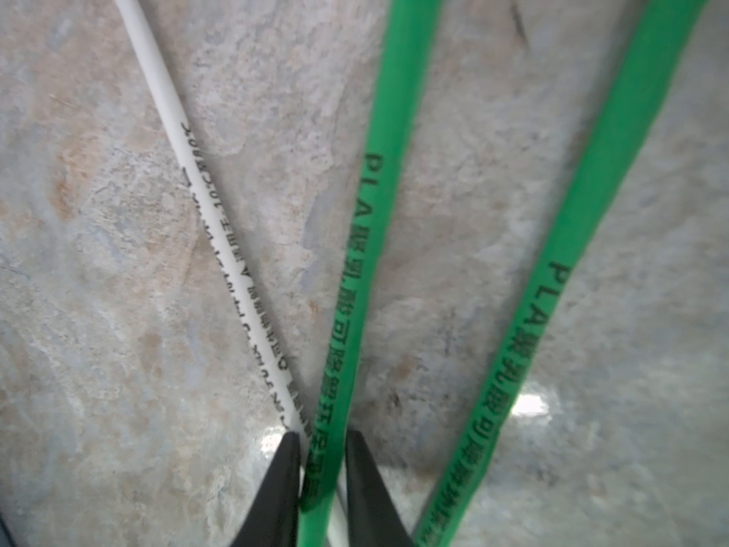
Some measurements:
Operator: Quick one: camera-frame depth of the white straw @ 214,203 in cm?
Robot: ~8.9 cm
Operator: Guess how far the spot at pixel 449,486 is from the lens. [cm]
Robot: ~9.1 cm
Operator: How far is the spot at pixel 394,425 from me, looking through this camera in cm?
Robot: ~9.4 cm
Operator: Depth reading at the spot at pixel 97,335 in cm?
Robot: ~10.8 cm
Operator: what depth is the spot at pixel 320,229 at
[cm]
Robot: ~8.7 cm
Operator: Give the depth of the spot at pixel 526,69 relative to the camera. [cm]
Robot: ~7.3 cm
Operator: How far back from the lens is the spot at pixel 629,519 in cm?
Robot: ~8.8 cm
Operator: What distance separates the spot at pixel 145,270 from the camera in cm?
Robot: ~9.9 cm
